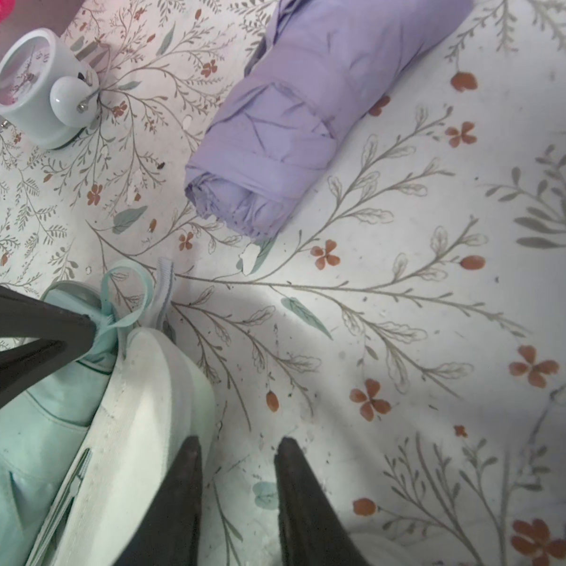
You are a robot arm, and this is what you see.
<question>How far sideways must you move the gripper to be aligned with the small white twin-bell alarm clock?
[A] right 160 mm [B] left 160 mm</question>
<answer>[B]</answer>
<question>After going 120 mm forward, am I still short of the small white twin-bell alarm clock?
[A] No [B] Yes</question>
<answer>[B]</answer>
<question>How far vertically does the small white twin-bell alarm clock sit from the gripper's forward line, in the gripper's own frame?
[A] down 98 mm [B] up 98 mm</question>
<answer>[B]</answer>
